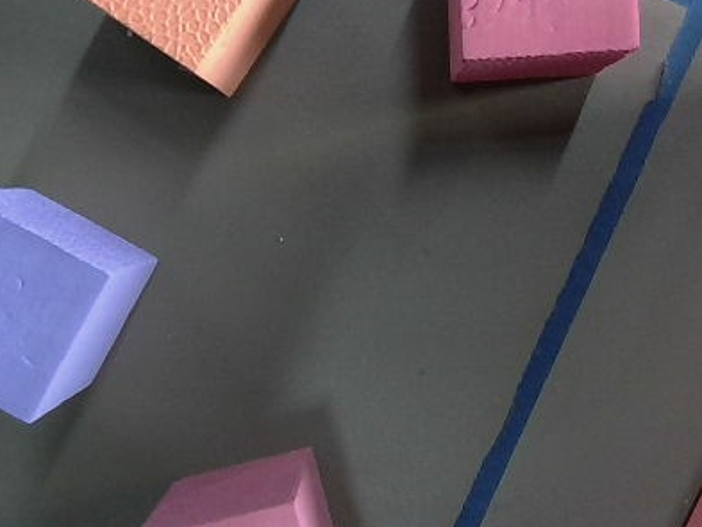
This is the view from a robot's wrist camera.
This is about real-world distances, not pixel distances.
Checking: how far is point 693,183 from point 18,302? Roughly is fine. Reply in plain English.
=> distance from point 693,183 to point 18,302 is roughly 0.26 m
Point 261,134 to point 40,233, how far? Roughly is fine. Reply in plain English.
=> The distance separating point 261,134 and point 40,233 is roughly 0.09 m.
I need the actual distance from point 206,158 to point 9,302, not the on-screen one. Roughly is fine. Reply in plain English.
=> The segment joining point 206,158 and point 9,302 has a length of 0.09 m.
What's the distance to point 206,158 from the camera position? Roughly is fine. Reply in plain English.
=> Along the camera's viewing axis, point 206,158 is 0.34 m out.
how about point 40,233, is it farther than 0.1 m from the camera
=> Yes
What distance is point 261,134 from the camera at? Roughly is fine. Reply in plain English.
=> The camera sees point 261,134 at a depth of 0.34 m.
